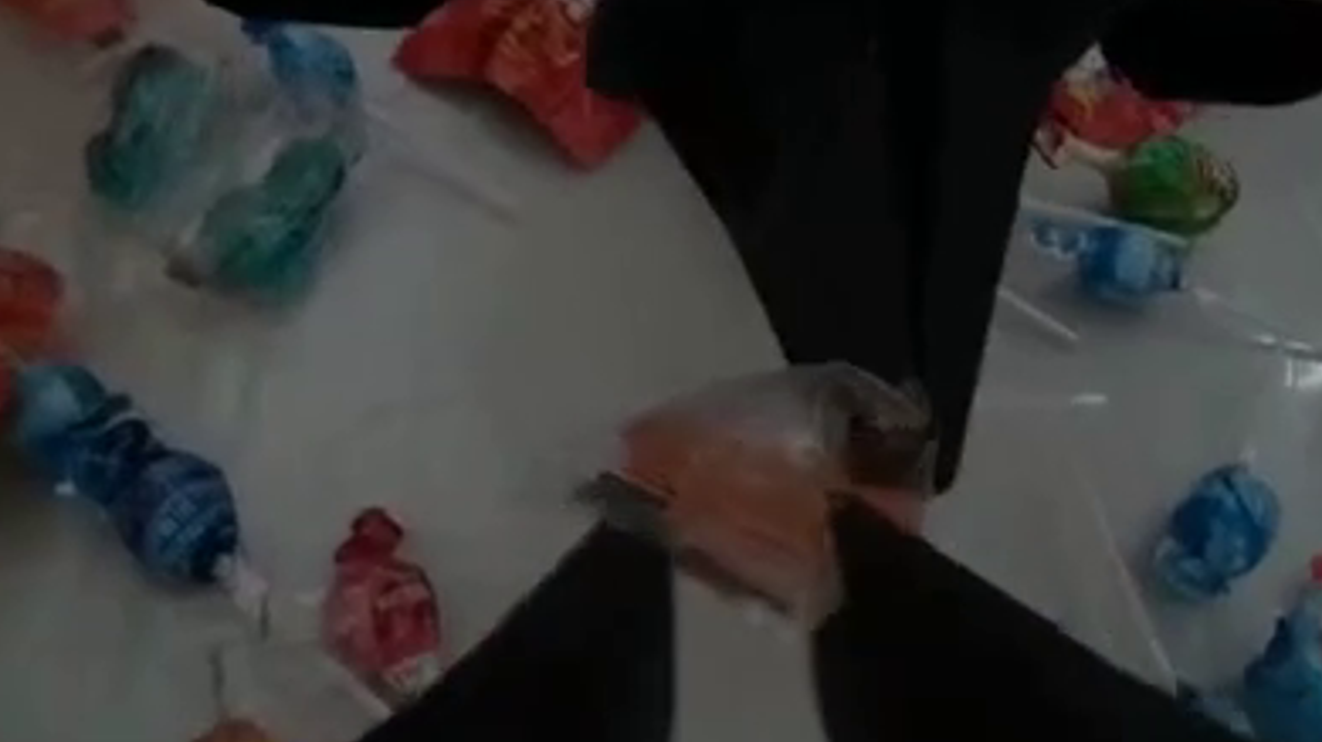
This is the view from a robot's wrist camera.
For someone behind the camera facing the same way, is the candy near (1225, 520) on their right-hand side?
yes
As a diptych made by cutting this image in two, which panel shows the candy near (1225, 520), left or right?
right
